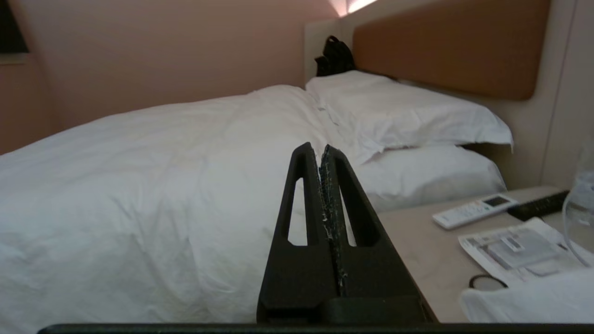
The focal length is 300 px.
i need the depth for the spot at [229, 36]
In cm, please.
about 269.6 cm
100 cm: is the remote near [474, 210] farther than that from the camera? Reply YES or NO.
NO
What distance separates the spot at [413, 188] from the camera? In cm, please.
about 75.2 cm
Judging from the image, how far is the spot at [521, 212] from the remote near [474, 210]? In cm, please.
about 9.1 cm
